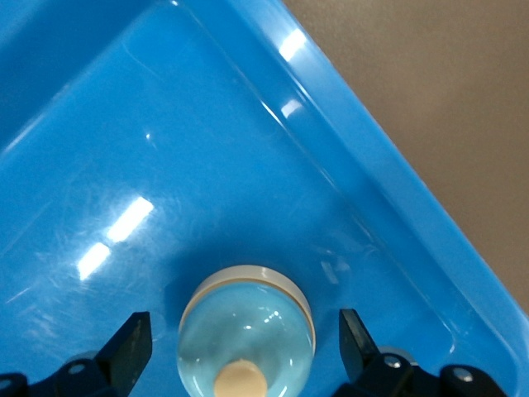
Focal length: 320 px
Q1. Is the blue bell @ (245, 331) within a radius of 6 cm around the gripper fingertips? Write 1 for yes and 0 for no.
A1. 1

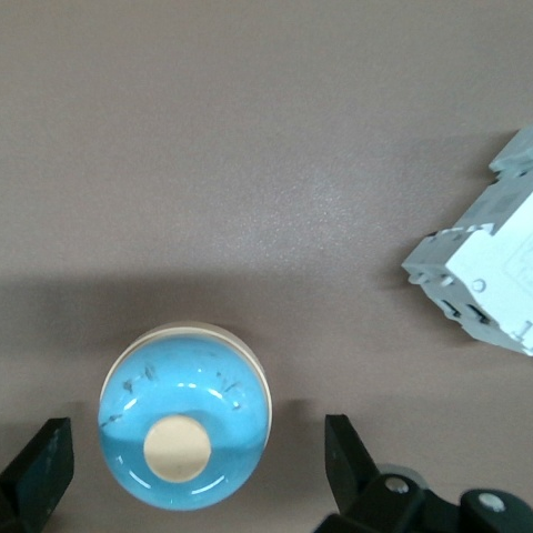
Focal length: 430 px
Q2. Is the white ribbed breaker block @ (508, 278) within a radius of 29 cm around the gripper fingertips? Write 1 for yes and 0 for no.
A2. 1

